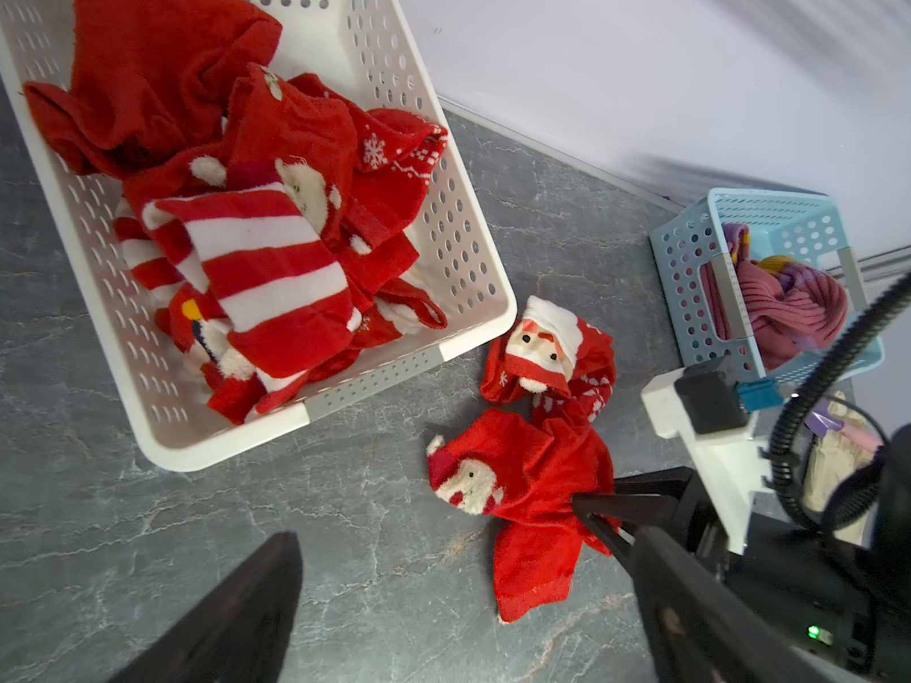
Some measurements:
How far ahead, along the approach direction, is the white basket at (349, 41) from the gripper fingers in centimeters? Round it. Answer in JSON. Answer: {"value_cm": 32}
Which way should you move, and how far in each direction, so you point directly at the white basket at (349, 41) in centimeters? Round it. Answer in JSON. Positive means right and up. Answer: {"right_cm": -9, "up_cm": 15}
